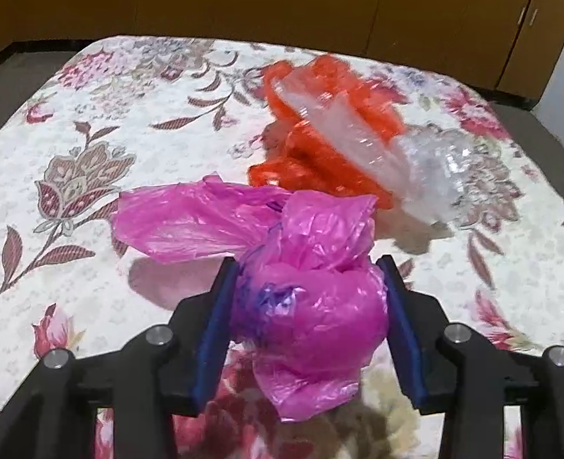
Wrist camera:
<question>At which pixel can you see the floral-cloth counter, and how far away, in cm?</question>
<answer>(18, 159), 22 cm</answer>
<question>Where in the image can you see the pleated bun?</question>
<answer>No pleated bun visible.</answer>
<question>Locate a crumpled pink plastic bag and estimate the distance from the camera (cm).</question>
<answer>(312, 300), 10 cm</answer>
